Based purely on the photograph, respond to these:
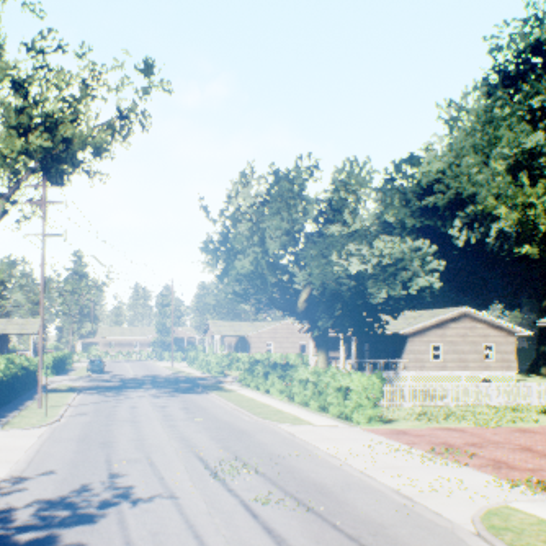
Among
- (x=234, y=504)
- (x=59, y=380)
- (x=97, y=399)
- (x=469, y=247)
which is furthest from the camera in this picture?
(x=469, y=247)

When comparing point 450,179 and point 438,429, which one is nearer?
point 438,429

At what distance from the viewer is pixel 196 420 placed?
2267 cm

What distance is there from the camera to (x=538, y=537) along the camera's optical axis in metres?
9.96

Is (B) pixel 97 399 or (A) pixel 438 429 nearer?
(A) pixel 438 429

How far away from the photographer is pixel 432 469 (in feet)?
49.2

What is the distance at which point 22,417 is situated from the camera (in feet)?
69.6

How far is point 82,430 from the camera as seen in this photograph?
1904 cm

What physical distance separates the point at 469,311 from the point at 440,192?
1552cm

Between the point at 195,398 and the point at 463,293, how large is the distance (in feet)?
156

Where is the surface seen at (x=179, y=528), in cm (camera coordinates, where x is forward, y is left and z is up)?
(930, 176, -480)

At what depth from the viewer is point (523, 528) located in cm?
1036

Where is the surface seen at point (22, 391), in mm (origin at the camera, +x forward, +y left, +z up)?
(29646, 15468, -7344)

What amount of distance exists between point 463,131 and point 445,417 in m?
49.0

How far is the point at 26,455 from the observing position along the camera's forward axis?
571 inches

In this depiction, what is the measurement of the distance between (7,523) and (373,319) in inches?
984

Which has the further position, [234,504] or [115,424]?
[115,424]

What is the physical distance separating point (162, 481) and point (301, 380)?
17826 millimetres

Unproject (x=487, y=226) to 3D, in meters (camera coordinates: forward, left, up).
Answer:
(58.13, -20.93, 4.36)

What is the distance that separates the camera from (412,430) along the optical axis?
22.0 metres

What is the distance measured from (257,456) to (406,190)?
2085 inches

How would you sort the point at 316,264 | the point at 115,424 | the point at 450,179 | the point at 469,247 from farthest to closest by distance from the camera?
the point at 469,247 → the point at 450,179 → the point at 316,264 → the point at 115,424

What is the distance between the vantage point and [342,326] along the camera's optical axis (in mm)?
32971
